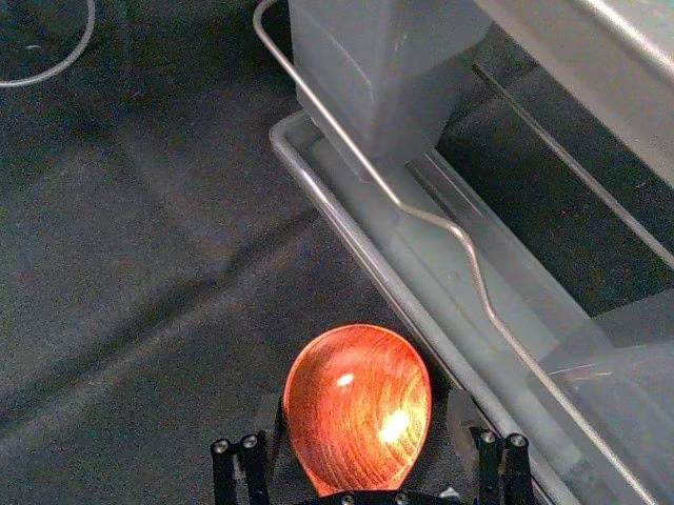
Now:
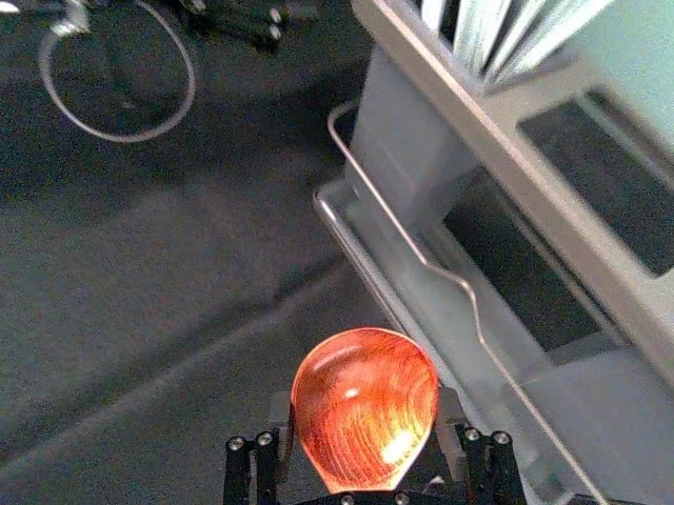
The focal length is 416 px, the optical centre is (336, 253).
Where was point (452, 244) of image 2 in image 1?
[455, 183]
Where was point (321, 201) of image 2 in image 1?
[277, 141]
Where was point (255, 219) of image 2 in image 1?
[198, 174]
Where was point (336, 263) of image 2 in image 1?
[304, 222]
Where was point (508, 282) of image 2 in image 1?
[534, 226]
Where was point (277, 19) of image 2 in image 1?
out of view
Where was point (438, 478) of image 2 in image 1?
[448, 491]
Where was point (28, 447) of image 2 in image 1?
out of view
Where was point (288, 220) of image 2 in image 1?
[240, 171]
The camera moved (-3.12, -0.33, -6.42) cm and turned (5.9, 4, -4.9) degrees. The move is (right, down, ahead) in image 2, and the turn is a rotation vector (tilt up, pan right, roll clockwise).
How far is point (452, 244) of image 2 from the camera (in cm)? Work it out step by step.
In image 1: (455, 183)
Lens distortion: small
Corrected for the turn = (455, 183) rotated by (-5.9, -4, 4.9) degrees = (427, 236)
Shift in x = 427 − 452 = -25 px
Pixels from centre = 427 − 336 = 91 px
Depth = (focal length × move right − pixels from centre × move ahead) ÷ shift = (416 × (-3.12) − 91 × (-6.42)) ÷ (-25) = (-1297.92 − (-584.22)) ÷ (-25) = -713.7 ÷ (-25) = 28.5 cm
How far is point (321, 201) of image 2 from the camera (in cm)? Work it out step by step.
In image 1: (277, 141)
Lens distortion: small
Corrected for the turn = (277, 141) rotated by (-5.9, -4, 4.9) degrees = (257, 179)
Shift in x = 257 − 321 = -64 px
Pixels from centre = 257 − 336 = -79 px
Depth = (focal length × move right − pixels from centre × move ahead) ÷ shift = (416 × (-3.12) − (-79) × (-6.42)) ÷ (-64) = (-1297.92 − 507.18) ÷ (-64) = -1805.1 ÷ (-64) = 28.2 cm
